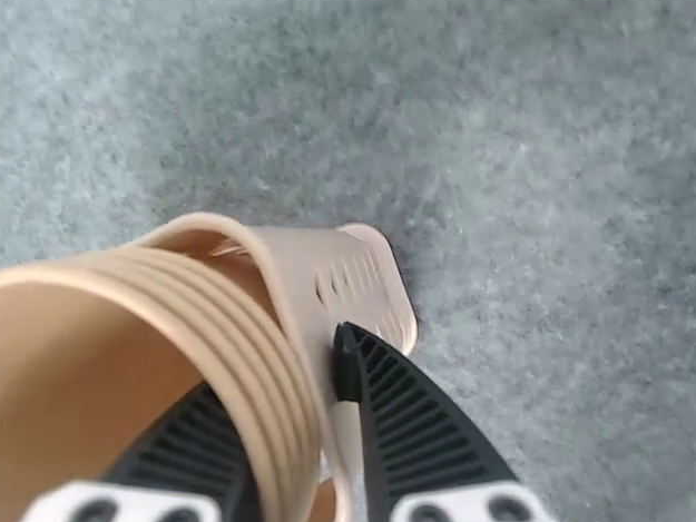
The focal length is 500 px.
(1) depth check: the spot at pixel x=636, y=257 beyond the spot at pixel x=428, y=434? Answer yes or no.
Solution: Yes
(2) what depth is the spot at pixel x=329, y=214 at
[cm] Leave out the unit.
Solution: 25.7
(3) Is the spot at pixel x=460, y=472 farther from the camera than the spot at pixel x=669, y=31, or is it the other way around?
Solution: spot at pixel x=669, y=31
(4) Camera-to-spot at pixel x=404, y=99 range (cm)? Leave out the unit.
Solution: 23.5
